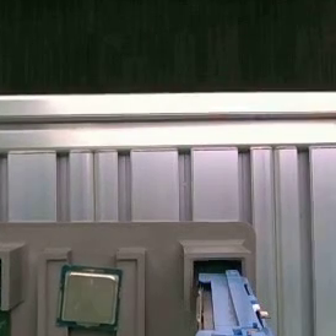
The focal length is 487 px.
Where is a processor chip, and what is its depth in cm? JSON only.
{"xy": [91, 297], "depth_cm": 29.3}
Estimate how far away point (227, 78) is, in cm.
115.1
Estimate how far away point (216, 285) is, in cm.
22.6
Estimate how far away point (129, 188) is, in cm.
31.8
